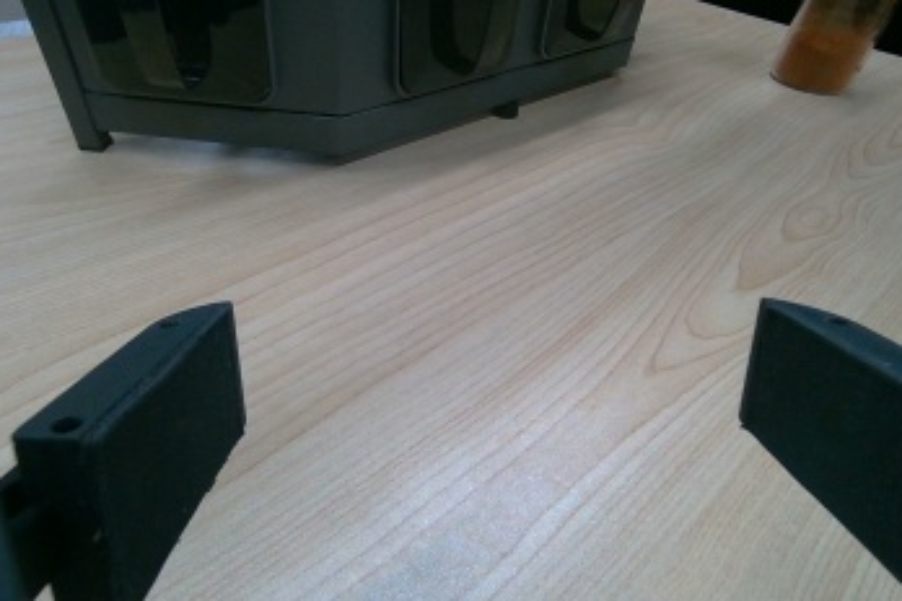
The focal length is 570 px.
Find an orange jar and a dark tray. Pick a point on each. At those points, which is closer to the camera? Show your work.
Orange jar: at (835, 29), depth ≈ 41.1 cm
Dark tray: at (325, 58), depth ≈ 25.8 cm
Depths: 25.8 < 41.1
Closer: dark tray
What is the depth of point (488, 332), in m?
0.214
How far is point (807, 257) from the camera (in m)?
0.267
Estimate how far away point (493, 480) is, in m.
0.166
